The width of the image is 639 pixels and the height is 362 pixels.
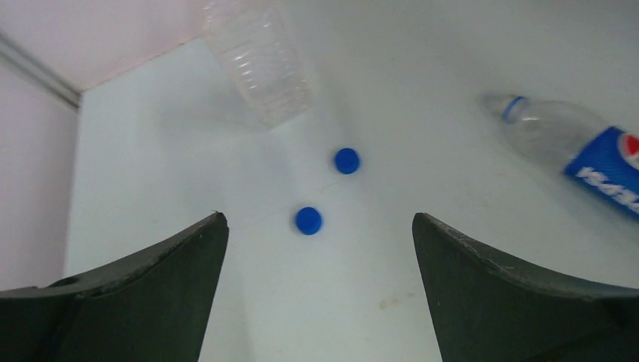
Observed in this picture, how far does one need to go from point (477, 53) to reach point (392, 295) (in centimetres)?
31.8

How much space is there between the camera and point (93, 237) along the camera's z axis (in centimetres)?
44.8

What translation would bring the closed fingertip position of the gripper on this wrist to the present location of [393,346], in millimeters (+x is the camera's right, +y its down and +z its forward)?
(68, 133, 146)

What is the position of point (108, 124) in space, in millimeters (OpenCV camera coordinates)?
(-365, -97, 550)

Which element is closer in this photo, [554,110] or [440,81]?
[554,110]

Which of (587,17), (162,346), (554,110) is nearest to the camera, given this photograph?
(162,346)

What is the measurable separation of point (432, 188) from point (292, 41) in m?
0.333

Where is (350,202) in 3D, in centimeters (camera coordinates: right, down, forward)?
(3.3, 2.4, 36.9)

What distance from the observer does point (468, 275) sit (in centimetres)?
9.0

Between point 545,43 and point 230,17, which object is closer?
point 230,17

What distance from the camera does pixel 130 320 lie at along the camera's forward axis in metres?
0.077

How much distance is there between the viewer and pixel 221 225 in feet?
0.473

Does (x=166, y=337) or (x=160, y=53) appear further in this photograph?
(x=160, y=53)

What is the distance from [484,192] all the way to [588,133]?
124 millimetres

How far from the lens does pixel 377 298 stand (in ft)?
1.040

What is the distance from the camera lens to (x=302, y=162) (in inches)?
16.12

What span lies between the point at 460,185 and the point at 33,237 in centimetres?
57.8

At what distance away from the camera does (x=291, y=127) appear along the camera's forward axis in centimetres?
44.0

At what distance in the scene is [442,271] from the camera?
0.111 m

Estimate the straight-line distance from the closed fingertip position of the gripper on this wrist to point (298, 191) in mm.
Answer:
245

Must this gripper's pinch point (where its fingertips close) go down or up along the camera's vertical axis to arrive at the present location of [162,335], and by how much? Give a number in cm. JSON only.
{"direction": "down", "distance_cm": 2.7}

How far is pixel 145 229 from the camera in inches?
16.89

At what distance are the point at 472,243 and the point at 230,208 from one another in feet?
1.134

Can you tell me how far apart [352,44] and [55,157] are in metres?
0.531

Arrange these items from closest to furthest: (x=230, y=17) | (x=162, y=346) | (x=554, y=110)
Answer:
(x=162, y=346) → (x=230, y=17) → (x=554, y=110)

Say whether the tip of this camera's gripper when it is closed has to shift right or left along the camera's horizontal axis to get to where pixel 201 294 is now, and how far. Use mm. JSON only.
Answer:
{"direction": "left", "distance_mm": 42}

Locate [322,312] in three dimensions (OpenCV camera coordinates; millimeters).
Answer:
(0, 131, 325)
